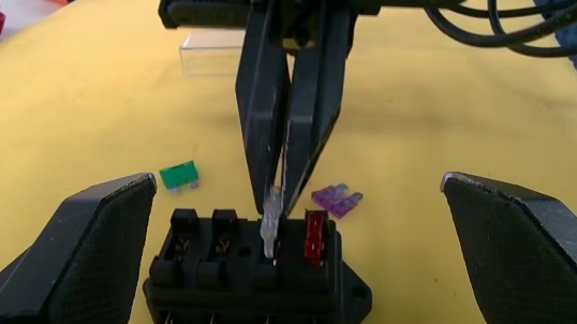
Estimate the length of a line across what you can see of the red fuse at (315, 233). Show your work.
Physical span ≈ 1.8 cm
Opposite edges: (314, 265), (316, 210)
Span in the image = √((316 - 314)² + (265 - 210)²) = 55 px
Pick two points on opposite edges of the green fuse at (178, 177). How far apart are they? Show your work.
Physical span ≈ 1.8 cm
Opposite edges: (163, 182), (198, 172)
Span in the image = √((198 - 163)² + (182 - 172)²) = 36 px
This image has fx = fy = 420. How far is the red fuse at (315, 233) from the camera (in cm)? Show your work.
Distance = focal length × physical span / span in the image = 420 × 1.8 / 55 = 13.7 cm
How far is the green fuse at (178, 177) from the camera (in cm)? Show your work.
Distance = focal length × physical span / span in the image = 420 × 1.8 / 36 = 21.0 cm
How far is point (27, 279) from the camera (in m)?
0.060
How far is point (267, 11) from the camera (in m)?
0.144
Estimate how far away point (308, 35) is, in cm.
14.3
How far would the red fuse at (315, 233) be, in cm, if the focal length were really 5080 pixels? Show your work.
Distance = focal length × physical span / span in the image = 5080 × 1.8 / 55 = 166.3 cm
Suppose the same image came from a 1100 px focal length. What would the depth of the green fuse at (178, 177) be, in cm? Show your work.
Distance = focal length × physical span / span in the image = 1100 × 1.8 / 36 = 55.0 cm
